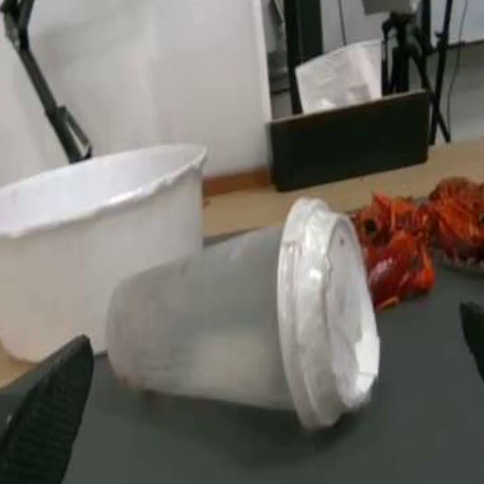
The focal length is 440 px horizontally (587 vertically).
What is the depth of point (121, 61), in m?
0.719
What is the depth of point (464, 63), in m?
2.511
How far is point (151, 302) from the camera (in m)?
0.260
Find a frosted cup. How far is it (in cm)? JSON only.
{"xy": [259, 321], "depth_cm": 20.4}
